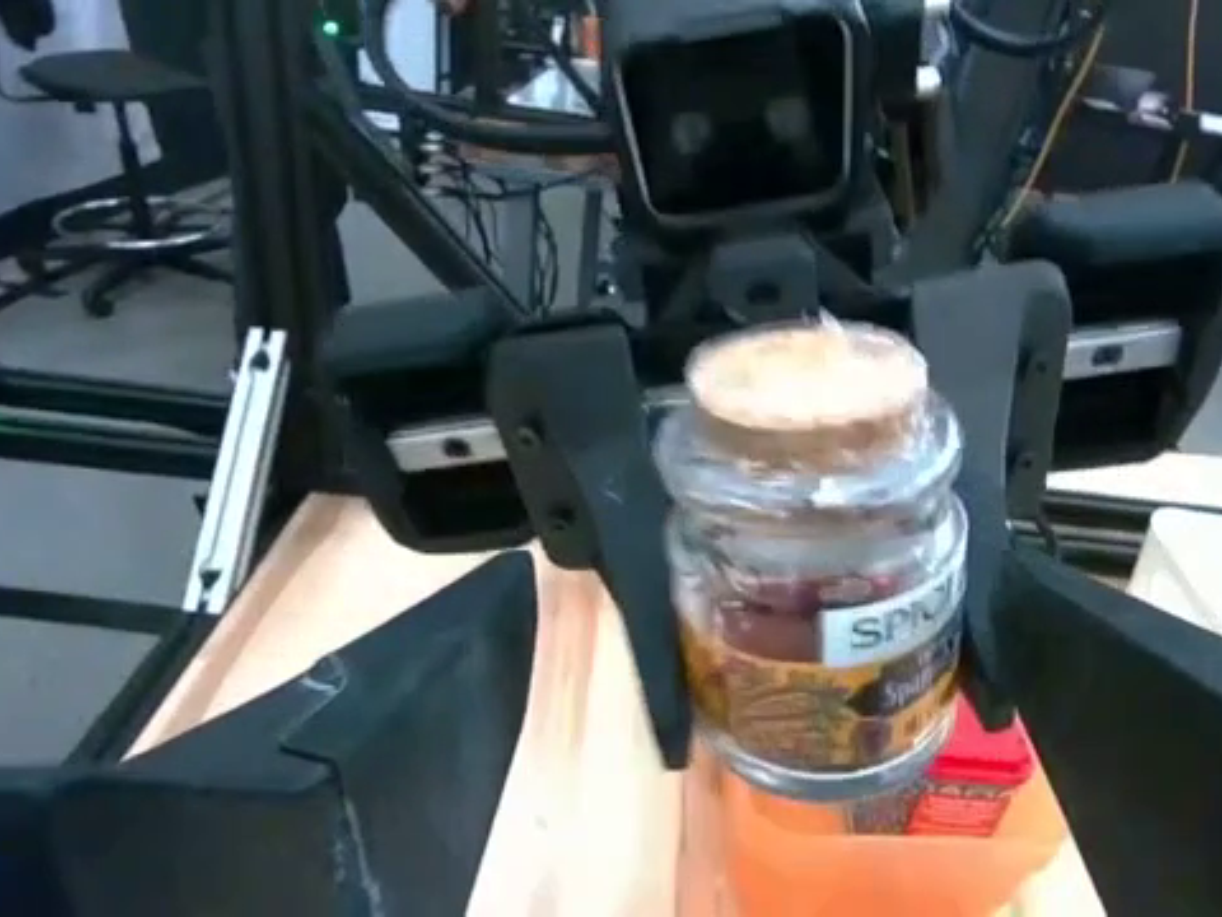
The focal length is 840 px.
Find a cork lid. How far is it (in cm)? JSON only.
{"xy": [808, 393], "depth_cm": 10.1}
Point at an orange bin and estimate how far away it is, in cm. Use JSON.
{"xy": [808, 869], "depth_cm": 29.5}
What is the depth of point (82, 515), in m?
1.625
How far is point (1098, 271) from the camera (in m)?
0.163
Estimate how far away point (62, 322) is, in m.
2.281
